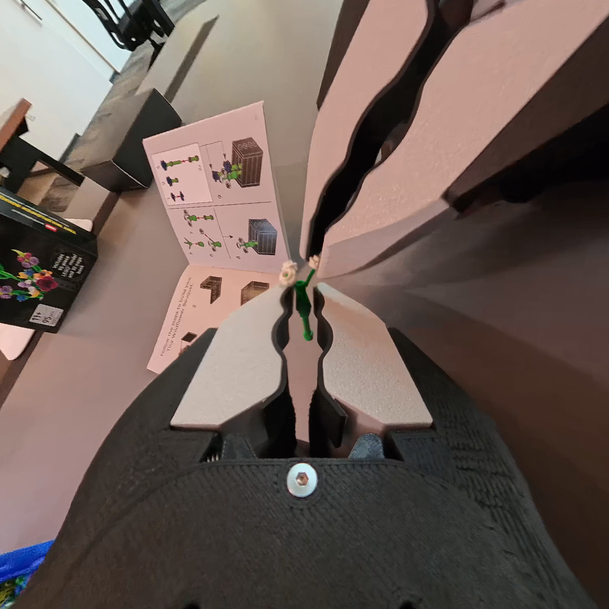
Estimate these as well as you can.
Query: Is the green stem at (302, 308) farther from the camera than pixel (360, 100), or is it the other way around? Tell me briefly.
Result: The green stem at (302, 308) is further.
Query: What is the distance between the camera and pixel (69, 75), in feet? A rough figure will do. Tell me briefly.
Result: Pixel (69, 75) sits about 11 feet away.
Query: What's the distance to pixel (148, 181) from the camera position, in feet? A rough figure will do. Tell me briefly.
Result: 1 foot, roughly.
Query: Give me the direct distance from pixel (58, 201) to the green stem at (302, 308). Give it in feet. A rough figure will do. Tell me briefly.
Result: About 14 feet.
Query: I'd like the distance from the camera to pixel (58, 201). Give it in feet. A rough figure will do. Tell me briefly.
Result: 10 feet from the camera.
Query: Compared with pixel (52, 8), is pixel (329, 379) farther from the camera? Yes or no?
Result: No
